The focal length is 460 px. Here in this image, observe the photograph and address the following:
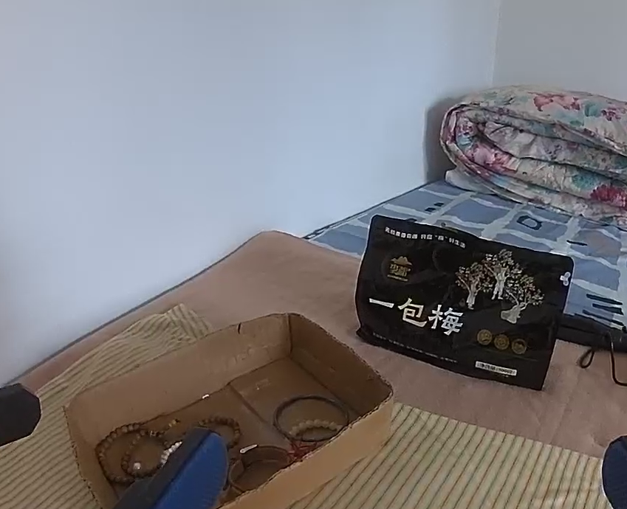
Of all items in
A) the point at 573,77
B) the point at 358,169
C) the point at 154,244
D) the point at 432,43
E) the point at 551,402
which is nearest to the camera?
the point at 551,402

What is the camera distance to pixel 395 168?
1144mm

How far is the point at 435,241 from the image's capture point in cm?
48.8

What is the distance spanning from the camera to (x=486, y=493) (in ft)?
1.058

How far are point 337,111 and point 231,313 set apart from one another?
49.1cm

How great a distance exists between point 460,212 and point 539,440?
0.726m

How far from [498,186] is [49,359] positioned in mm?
1104

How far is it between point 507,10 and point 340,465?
1.632m

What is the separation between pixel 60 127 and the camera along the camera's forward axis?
0.479 meters

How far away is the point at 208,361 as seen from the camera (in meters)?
0.444

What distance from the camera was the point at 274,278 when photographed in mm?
692

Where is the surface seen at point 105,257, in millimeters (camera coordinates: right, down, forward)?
(-288, -2, 580)

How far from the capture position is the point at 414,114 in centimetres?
114.2

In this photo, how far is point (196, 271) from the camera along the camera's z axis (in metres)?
0.720

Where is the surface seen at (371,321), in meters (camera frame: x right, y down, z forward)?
(0.068, 0.080, 0.533)

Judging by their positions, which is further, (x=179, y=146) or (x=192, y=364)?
(x=179, y=146)

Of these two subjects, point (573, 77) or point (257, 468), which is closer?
point (257, 468)
